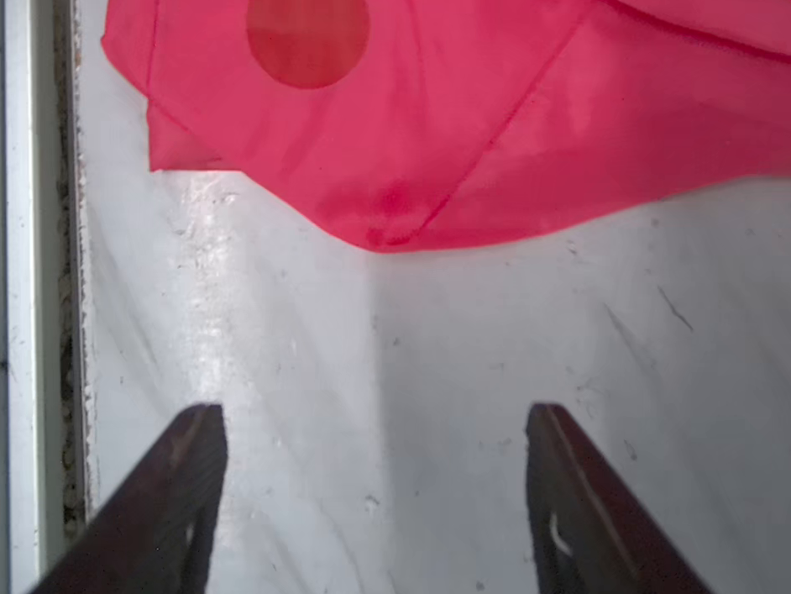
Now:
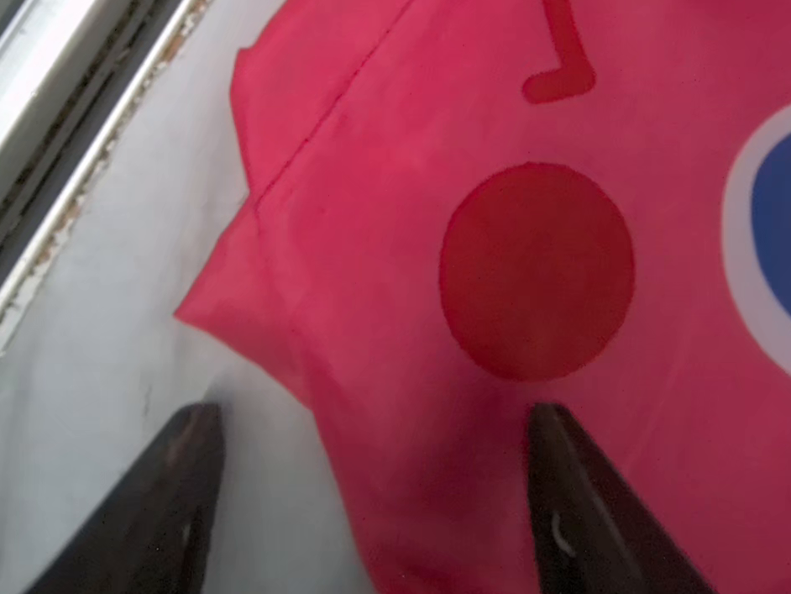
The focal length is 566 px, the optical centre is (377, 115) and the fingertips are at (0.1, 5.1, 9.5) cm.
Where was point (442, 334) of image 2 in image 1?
[277, 85]
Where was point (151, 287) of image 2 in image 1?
[137, 172]
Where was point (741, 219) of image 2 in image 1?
out of view
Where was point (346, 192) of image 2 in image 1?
[189, 57]
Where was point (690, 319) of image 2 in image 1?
out of view
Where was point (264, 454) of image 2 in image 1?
[236, 209]
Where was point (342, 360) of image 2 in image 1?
[238, 134]
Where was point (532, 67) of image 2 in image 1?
out of view
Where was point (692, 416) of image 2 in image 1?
[433, 26]
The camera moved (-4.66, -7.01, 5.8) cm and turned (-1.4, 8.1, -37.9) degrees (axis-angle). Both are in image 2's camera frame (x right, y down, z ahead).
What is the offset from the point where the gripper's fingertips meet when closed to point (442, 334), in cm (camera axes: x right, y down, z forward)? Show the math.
Same point in image 1: (277, 85)
Lens distortion: small
Corrected for the turn = (277, 85) rotated by (1.4, -8.1, 37.9) degrees = (243, -12)
Parallax in y = -12 - 334 = -346 px
Pixels from centre = -12 - 115 = -127 px
Depth = (focal length * move down - pixels from centre * move ahead) / parallax = (566 * (-7.01) - (-127) * 5.8) / (-346) = (-3967.66 - (-736.6)) / (-346) = -3231.06 / (-346) = 9.3 cm
Right of the camera: about 1.1 cm
Down from the camera: about 3.4 cm
Offset = (right, down, depth) - fingertips = (1.1, 3.4, 9.3) - (0.1, 5.1, 9.5) = (1.0, -1.7, -0.2) cm
Would the fingertips close on that exact spot? maybe
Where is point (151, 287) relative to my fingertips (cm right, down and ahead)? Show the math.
Same point in image 1: (137, 172)
Lens distortion: small
Corrected for the turn = (137, 172) rotated by (1.4, -8.1, 37.9) degrees = (63, -35)
Parallax in y = -35 - 287 = -322 px
Pixels from centre = -35 - 115 = -150 px
Depth = (focal length * move down - pixels from centre * move ahead) / parallax = (566 * (-7.01) - (-150) * 5.8) / (-322) = (-3967.66 - (-870)) / (-322) = -3097.66 / (-322) = 9.6 cm
Right of the camera: about -3.8 cm
Down from the camera: about 2.7 cm
Offset = (right, down, depth) - fingertips = (-3.8, 2.7, 9.6) - (0.1, 5.1, 9.5) = (-3.9, -2.4, 0.1) cm
Would the fingertips close on that exact spot? no
